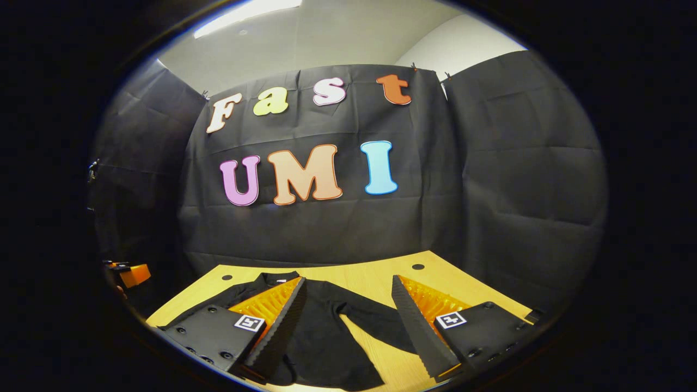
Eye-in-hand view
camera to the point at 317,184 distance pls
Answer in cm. 86.0 cm, roughly.
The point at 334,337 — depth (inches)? The depth is 12.8 in.
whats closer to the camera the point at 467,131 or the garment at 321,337 the garment at 321,337
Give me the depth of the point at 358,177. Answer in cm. Maybe 85.5 cm.
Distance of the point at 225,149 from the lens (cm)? Somewhere near 83.4 cm.
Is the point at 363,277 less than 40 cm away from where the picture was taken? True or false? False
